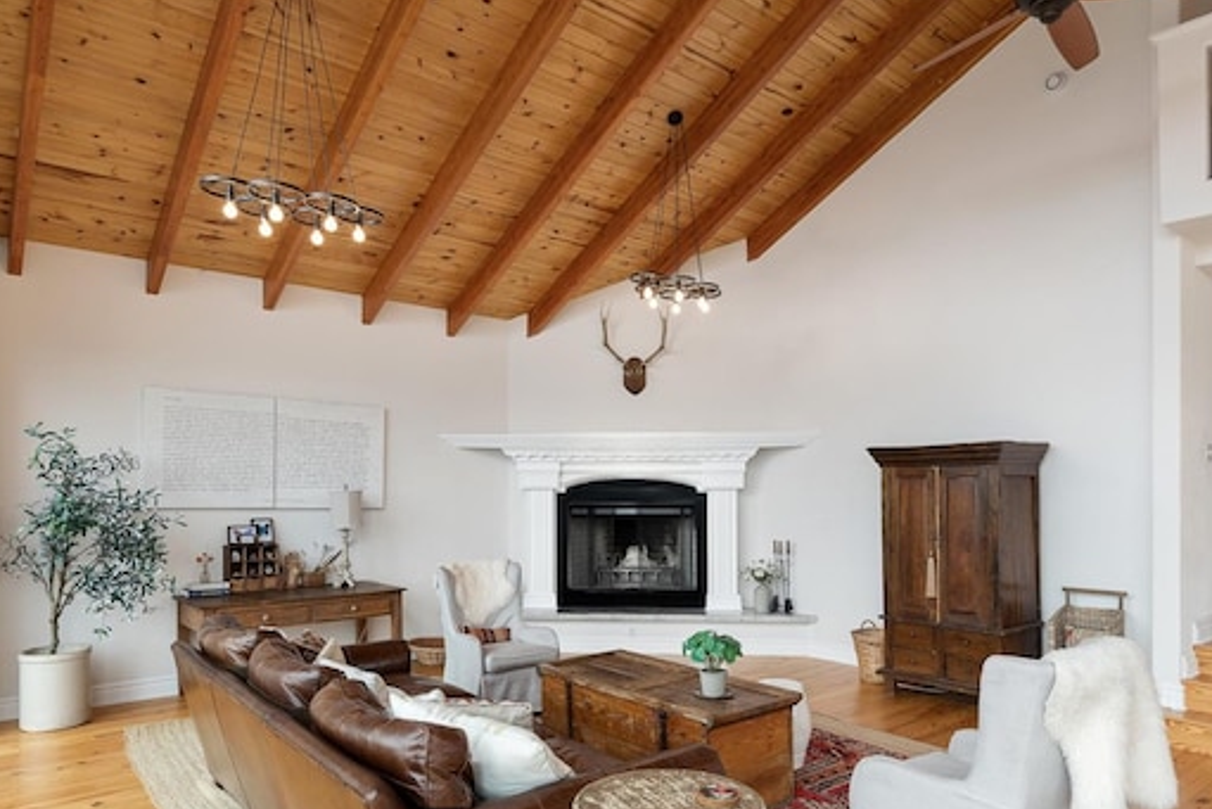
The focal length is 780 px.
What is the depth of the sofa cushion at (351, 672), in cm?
276.6
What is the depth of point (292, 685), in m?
2.74
